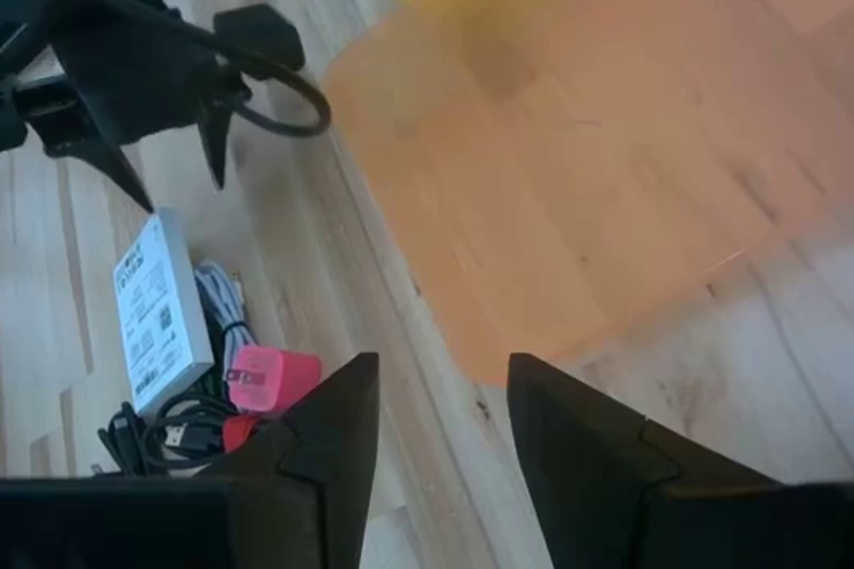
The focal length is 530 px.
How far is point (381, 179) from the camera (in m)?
0.325
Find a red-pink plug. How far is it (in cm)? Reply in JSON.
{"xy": [272, 374], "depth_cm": 28.3}
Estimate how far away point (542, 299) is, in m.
0.266
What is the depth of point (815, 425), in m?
0.207
